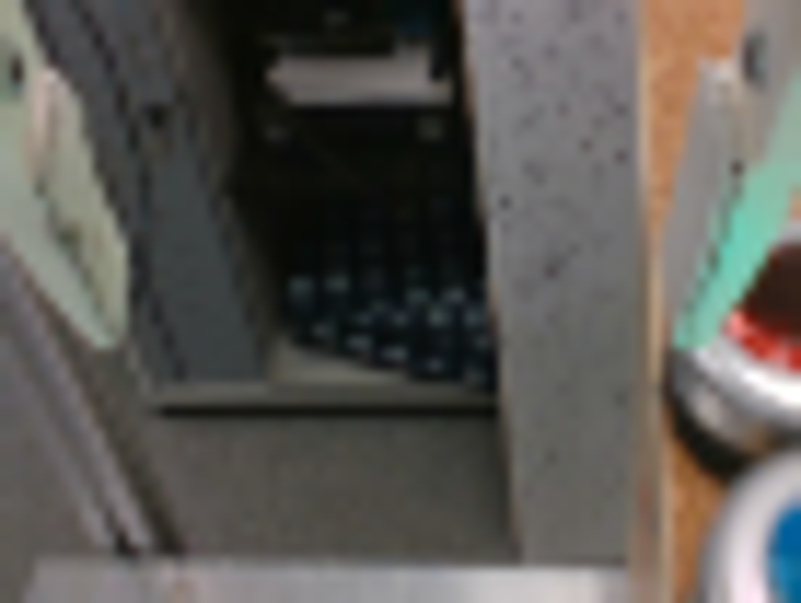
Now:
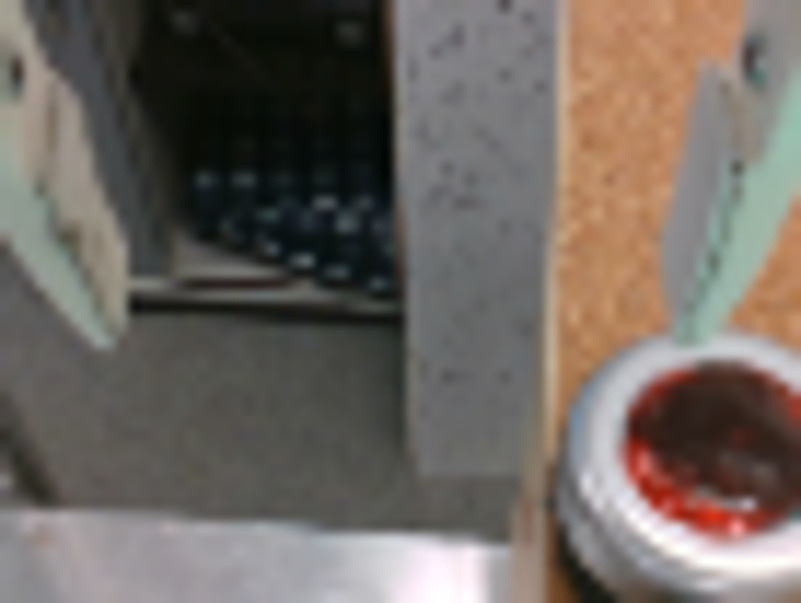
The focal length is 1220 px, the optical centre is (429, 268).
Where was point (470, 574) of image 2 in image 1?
[587, 598]
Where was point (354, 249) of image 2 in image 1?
[447, 341]
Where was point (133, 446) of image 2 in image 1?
[245, 547]
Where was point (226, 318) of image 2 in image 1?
[327, 418]
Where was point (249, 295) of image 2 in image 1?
[348, 394]
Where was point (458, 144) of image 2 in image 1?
[543, 219]
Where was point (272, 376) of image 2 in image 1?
[376, 472]
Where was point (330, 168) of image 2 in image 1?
[420, 263]
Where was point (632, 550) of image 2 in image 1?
[744, 395]
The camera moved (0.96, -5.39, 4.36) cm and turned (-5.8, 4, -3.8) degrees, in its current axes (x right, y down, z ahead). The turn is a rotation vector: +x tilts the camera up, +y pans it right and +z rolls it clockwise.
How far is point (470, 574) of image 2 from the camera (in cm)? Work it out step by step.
Same point in image 1: (587, 598)
Lens distortion: small
With the camera's turn undone = (587, 598) rotated by (5.8, -4, 3.8) degrees = (481, 474)
Disparity in y = 474 − 574 = -100 px
Pixels from centre = 474 − 268 = 206 px
Depth = (focal length × move down − pixels from centre × move ahead) ÷ disparity = (1220 × (-5.39) − 206 × 4.36) ÷ (-100) = (-6575.8 − 898.16) ÷ (-100) = -7473.96 ÷ (-100) = 74.7 cm
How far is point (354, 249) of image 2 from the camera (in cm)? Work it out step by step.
Same point in image 1: (447, 341)
Lens distortion: small
With the camera's turn undone = (447, 341) rotated by (5.8, -4, 3.8) degrees = (361, 216)
Disparity in y = 216 − 249 = -33 px
Pixels from centre = 216 − 268 = -52 px
Depth = (focal length × move down − pixels from centre × move ahead) ÷ disparity = (1220 × (-5.39) − (-52) × 4.36) ÷ (-33) = (-6575.8 − (-226.72)) ÷ (-33) = -6349.08 ÷ (-33) = 192.4 cm
